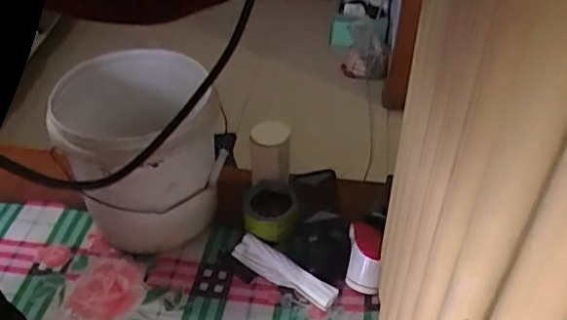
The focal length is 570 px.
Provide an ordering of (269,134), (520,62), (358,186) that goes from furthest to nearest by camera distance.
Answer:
(358,186) > (269,134) > (520,62)

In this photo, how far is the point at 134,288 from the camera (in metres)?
0.908

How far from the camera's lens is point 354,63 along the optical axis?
6.994ft

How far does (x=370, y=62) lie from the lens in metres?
2.058

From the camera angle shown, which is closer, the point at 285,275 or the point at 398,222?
the point at 398,222

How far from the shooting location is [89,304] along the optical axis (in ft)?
2.885

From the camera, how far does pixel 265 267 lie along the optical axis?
3.052 ft

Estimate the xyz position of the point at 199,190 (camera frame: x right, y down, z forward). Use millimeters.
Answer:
(-133, 49, 907)

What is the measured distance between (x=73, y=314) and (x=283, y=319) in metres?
0.318

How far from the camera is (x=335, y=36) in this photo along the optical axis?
2.285m

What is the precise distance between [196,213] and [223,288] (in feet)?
0.418

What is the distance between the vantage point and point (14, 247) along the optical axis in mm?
960

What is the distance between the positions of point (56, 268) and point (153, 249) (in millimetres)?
160

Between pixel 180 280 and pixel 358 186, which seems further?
pixel 358 186

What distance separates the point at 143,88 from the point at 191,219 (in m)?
0.245

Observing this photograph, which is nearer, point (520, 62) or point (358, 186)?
point (520, 62)

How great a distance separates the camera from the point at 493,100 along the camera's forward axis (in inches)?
16.34

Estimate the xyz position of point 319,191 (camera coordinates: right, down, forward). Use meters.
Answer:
(0.052, 0.047, 0.843)

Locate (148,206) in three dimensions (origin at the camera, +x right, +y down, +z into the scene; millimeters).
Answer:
(-202, 69, 856)

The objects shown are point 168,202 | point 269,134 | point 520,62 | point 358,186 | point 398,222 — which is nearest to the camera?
point 520,62

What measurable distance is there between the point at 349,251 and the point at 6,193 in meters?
0.624

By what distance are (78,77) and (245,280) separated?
45.0 centimetres

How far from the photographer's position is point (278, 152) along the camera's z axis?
980mm
